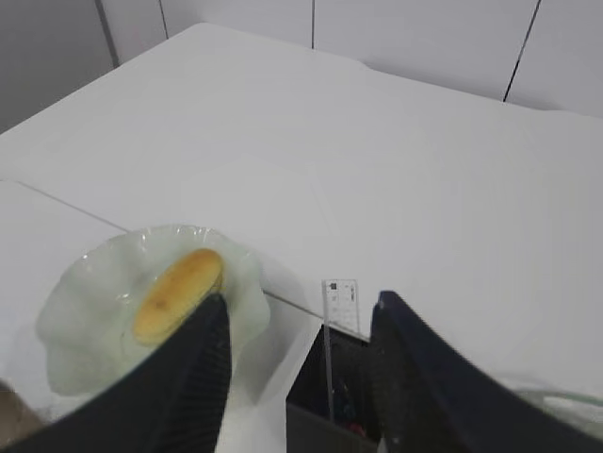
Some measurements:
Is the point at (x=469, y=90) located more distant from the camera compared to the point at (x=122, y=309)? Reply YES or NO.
YES
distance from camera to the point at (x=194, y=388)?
8.5 centimeters
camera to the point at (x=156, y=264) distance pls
52.8 centimeters
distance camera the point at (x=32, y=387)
45.1 centimeters
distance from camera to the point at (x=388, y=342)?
10.0 centimeters
